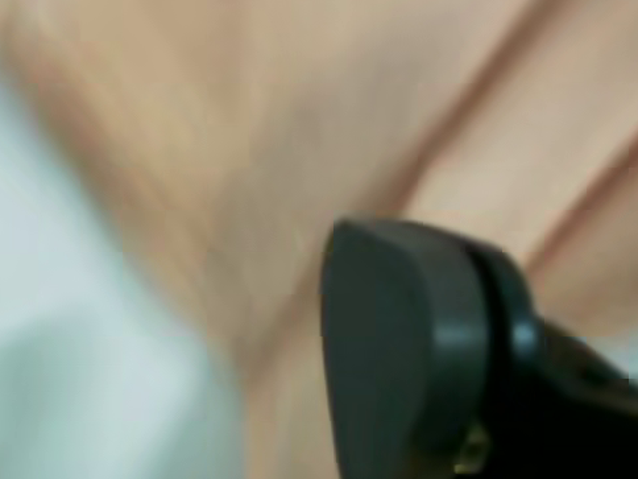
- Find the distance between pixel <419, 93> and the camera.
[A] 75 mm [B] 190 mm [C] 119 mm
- B
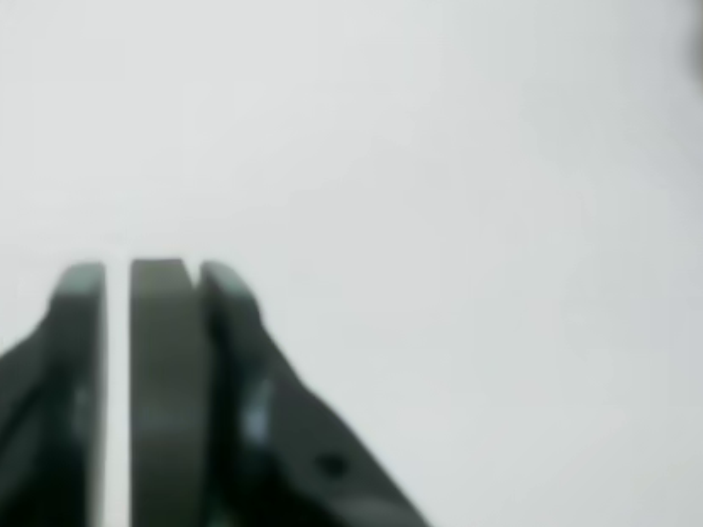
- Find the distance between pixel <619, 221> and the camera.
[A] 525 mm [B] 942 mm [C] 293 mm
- C
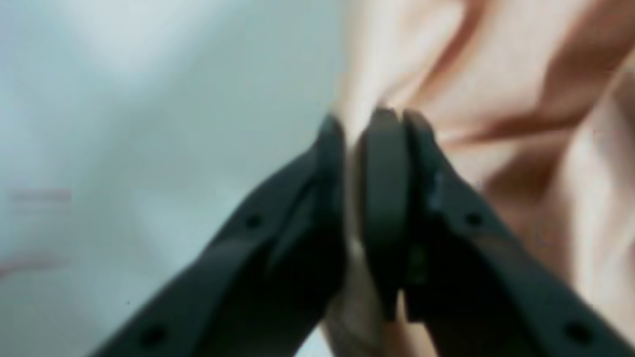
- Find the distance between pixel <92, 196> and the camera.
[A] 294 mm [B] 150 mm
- A
